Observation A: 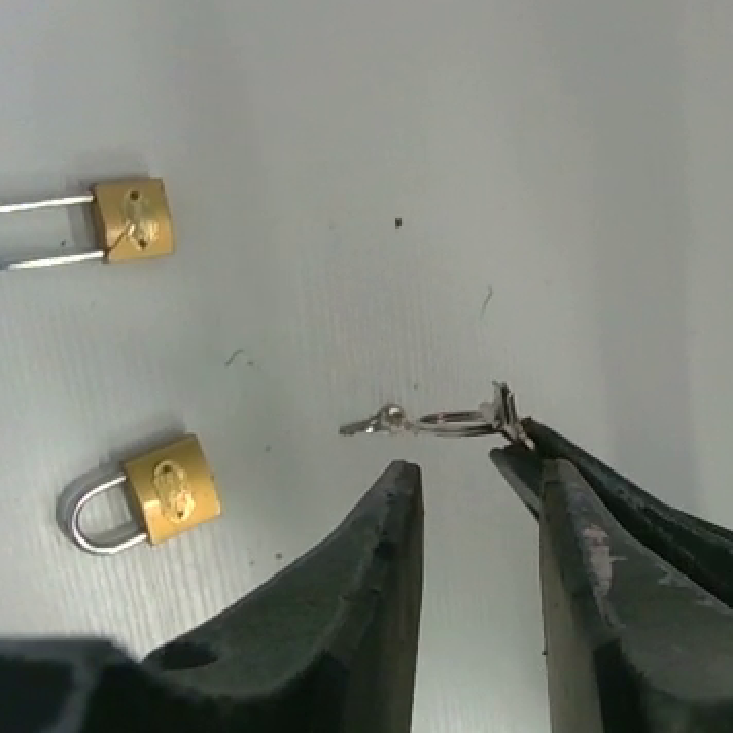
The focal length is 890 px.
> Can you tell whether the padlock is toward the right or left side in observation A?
left
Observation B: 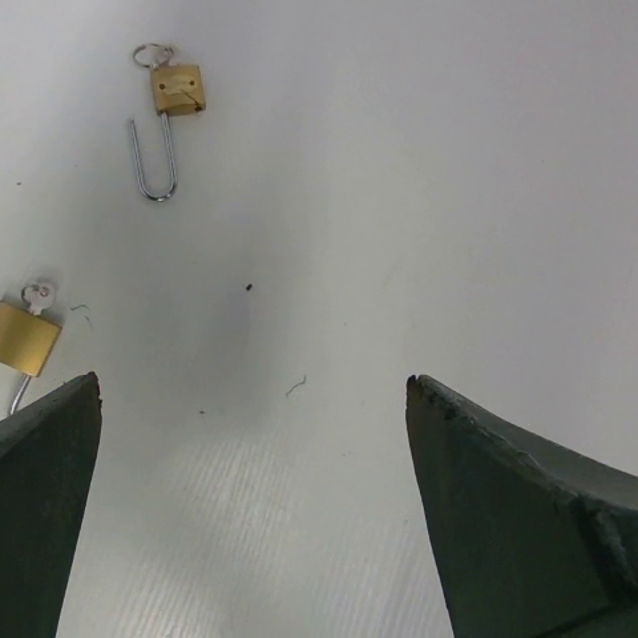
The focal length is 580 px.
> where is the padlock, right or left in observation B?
left
